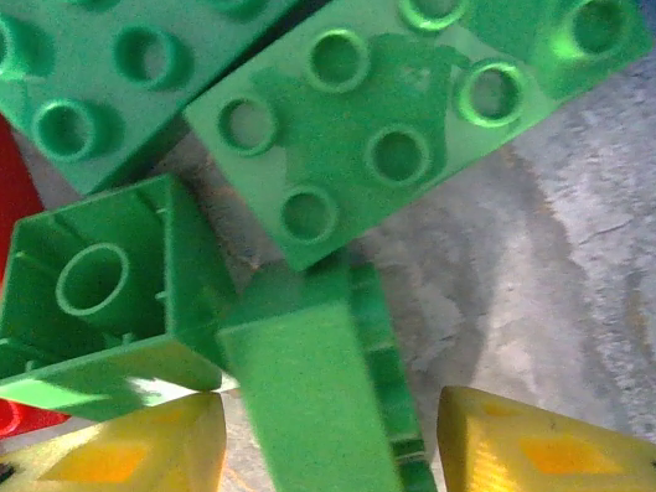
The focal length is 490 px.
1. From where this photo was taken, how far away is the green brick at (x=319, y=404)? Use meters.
0.071
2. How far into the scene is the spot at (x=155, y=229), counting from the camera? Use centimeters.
8.8
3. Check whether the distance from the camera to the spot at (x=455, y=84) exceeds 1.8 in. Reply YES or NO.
YES
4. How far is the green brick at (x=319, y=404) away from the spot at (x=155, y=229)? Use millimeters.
43
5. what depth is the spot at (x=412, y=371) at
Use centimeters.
10.3
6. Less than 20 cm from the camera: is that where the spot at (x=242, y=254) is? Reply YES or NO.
YES
